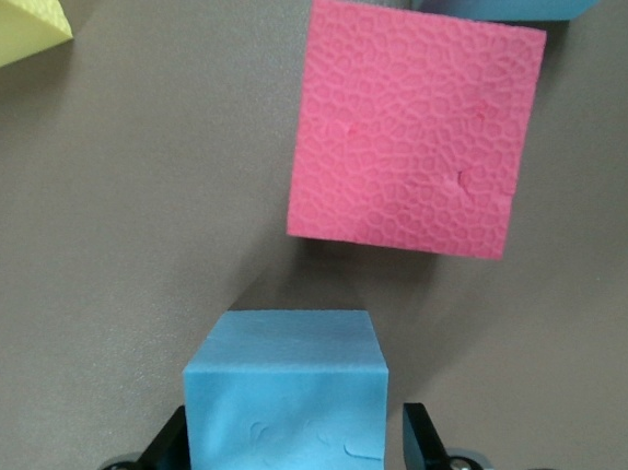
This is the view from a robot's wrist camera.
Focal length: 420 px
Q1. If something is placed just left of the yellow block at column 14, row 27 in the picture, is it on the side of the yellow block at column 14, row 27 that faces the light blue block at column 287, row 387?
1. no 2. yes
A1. 1

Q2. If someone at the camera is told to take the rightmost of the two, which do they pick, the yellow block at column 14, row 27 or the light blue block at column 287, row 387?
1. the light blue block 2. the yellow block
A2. 1

